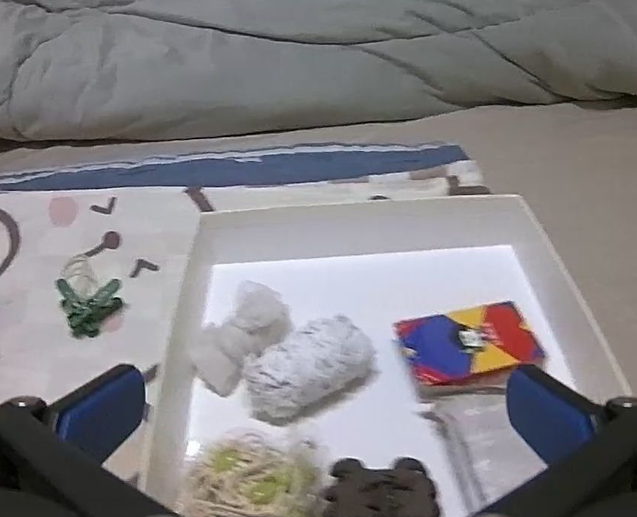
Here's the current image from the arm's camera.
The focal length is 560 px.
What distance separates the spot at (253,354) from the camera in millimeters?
365
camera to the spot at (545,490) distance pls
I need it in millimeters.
64
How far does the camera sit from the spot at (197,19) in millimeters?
662
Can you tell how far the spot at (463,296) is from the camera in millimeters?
425
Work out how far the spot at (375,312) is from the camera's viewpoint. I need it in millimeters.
415
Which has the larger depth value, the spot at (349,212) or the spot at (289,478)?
spot at (349,212)
